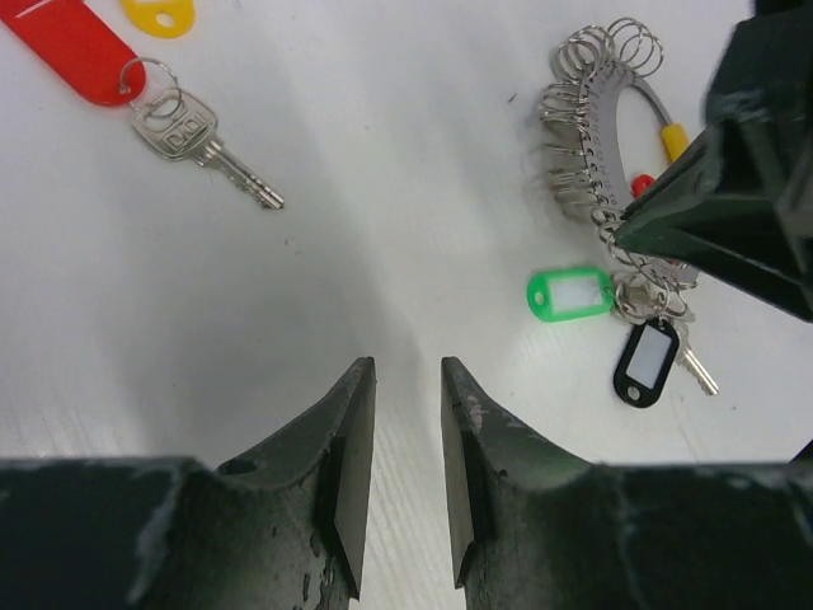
Suppose a calibration error shifted a marker from the green-tagged key at <563, 295> to the pale yellow tag at <173, 19>. In which direction is the shift, left or right? -> Left
If you stuck a marker halfway between the green-tagged key at <563, 295> and the red tag at <60, 31>, which side of the marker would the green-tagged key at <563, 295> be on, left or right? -> Right
Suppose the image is mirrored top-to-bottom; is the pale yellow tag at <173, 19> then positioned higher in it than the green-tagged key at <563, 295>? -> No
If a left-to-right scan line sweeps across the photo, does it pass the gripper after or before the silver key at <179, 126>? -> After
Moving straight at a fixed speed, which of the green-tagged key at <563, 295> or the red tag at <60, 31> would take the camera more seconds to touch? -> The green-tagged key
